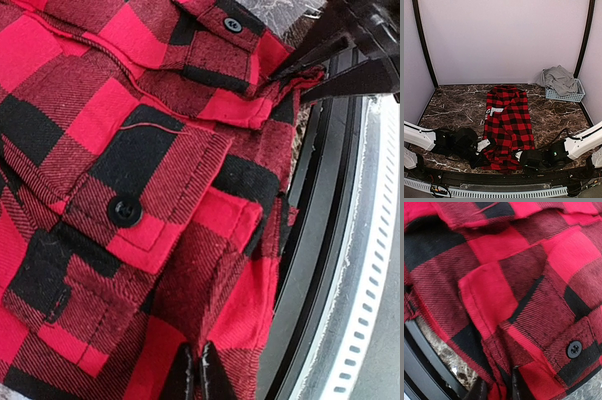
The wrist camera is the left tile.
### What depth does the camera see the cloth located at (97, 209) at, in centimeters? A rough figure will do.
Its depth is about 9 cm.

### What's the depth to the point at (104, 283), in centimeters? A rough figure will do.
Estimated at 9 cm.

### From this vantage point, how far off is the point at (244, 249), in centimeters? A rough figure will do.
Approximately 9 cm.

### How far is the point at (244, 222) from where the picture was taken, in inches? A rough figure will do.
It's roughly 4 in from the lens.

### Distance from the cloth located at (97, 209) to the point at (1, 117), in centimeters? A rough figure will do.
Roughly 6 cm in a straight line.

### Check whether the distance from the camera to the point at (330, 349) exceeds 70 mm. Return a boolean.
True

